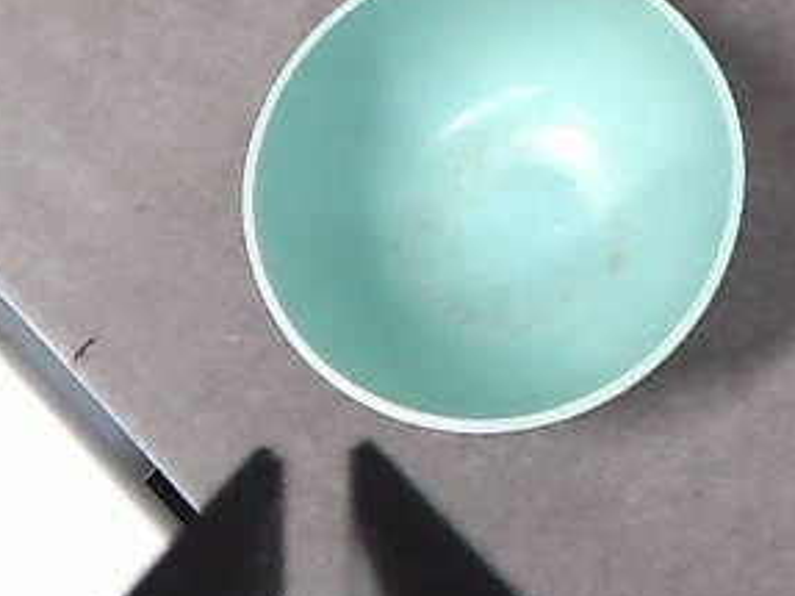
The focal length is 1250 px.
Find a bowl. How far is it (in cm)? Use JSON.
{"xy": [494, 162], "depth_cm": 35.0}
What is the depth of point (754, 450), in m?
0.310
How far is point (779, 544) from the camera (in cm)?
30.2
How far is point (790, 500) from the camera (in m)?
0.304
